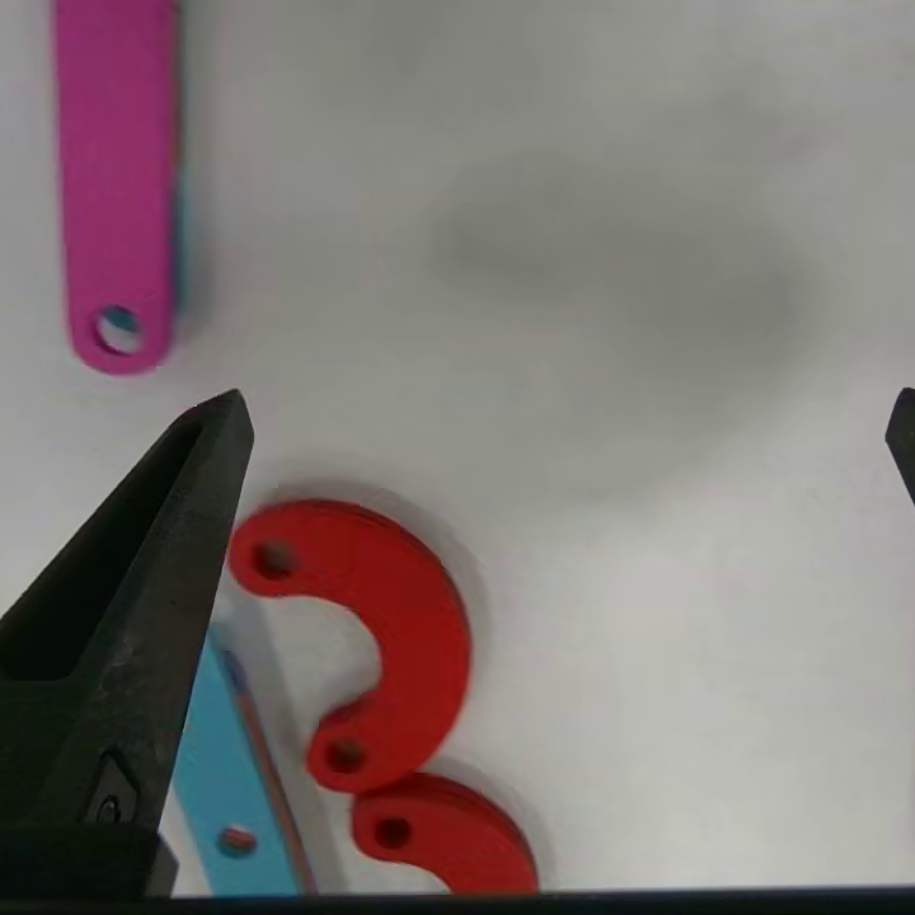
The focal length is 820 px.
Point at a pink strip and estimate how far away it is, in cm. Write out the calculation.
Pixel: (95, 74)
Endpoints: (61, 186), (172, 186)
Size in the image = 172 - 61 = 111 px
Real size ≈ 2.0 cm
Depth = focal length × real size / size in the image = 820 × 2.0 / 111 = 14.8 cm
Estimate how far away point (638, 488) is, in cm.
17.9
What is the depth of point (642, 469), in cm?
17.8
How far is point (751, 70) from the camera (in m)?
0.157
